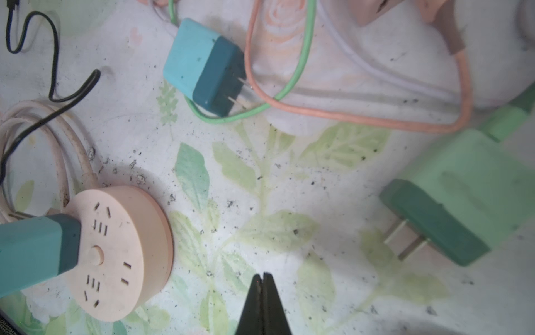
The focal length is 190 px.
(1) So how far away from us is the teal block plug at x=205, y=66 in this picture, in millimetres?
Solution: 114
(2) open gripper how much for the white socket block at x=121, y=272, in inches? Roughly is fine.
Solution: 3
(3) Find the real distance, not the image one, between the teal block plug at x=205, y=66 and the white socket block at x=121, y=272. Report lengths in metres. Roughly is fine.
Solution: 0.15
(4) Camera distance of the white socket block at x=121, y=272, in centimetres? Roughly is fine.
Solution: 14
